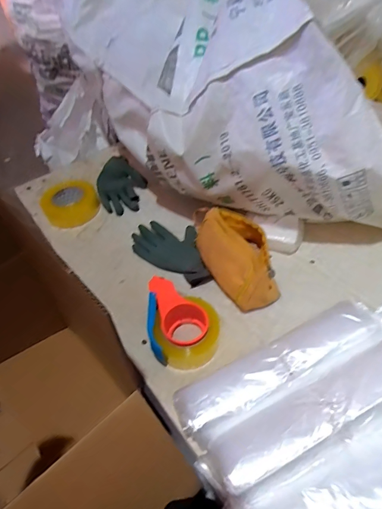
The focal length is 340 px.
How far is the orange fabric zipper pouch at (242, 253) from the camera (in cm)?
66.8
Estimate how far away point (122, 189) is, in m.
0.863
